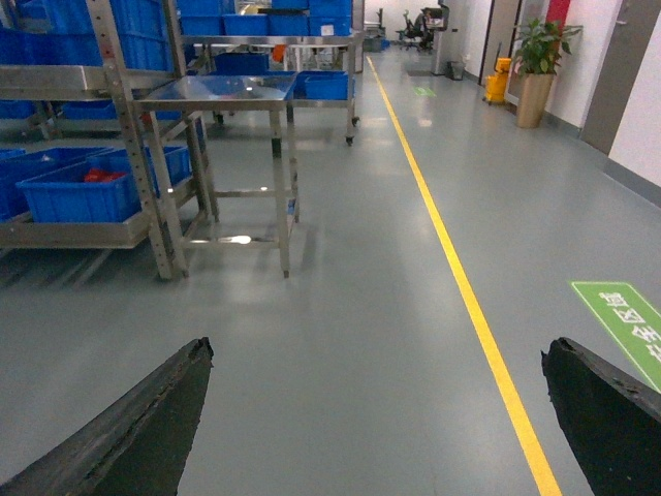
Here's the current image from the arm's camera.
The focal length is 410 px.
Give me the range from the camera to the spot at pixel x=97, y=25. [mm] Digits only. 1323
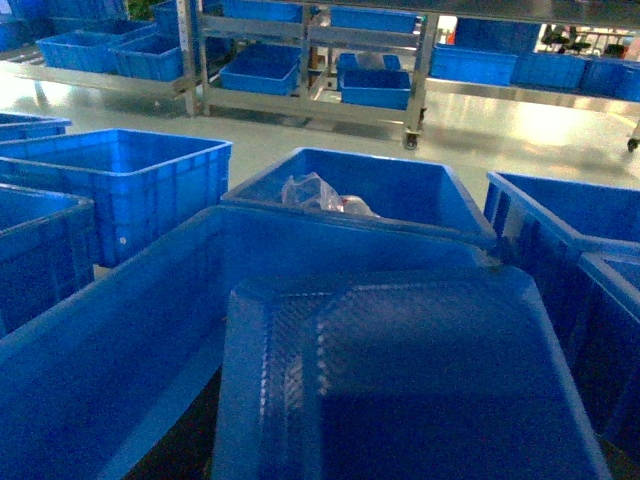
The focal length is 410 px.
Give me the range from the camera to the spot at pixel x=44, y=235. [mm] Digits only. 417
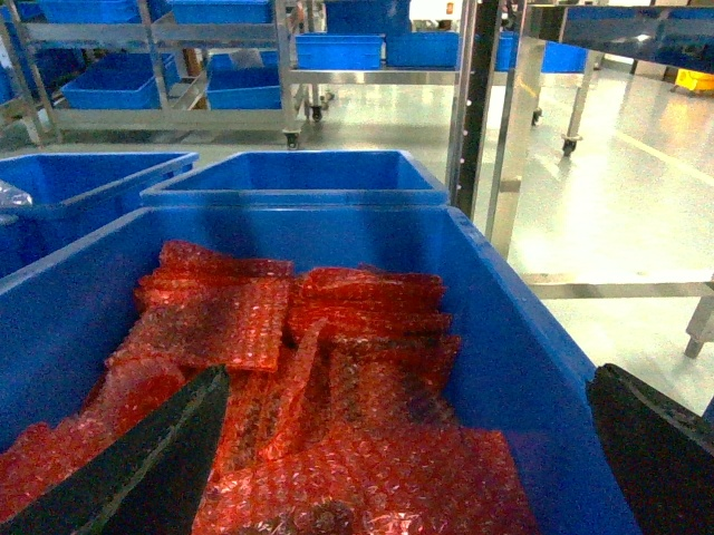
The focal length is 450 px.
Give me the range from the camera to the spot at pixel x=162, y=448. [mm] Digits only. 71
